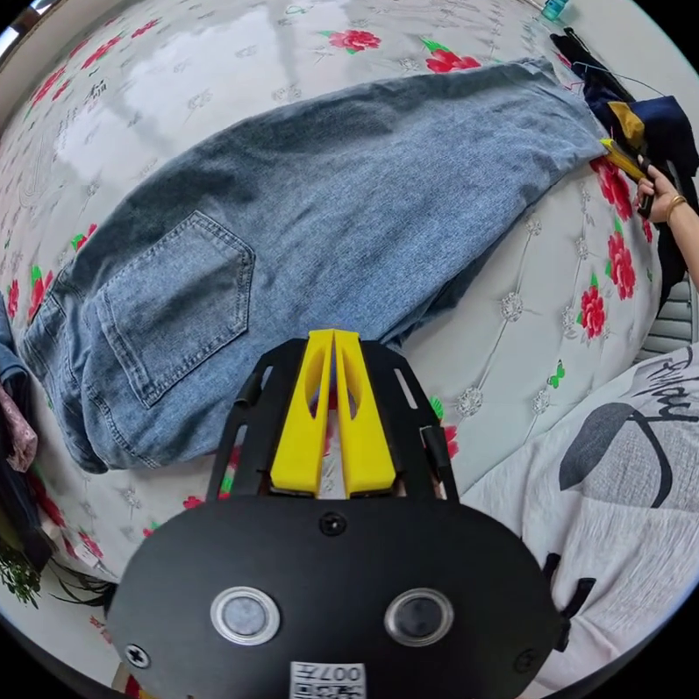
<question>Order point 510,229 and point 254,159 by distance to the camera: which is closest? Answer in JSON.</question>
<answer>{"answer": "point 254,159"}</answer>
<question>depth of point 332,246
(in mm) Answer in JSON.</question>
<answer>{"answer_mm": 212}</answer>
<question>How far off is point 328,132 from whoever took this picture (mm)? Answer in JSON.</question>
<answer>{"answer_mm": 190}</answer>
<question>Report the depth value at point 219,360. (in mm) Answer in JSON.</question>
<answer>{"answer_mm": 205}</answer>
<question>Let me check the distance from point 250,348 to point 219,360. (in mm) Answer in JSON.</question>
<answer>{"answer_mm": 31}</answer>
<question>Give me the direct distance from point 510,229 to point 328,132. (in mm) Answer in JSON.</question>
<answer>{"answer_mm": 235}</answer>
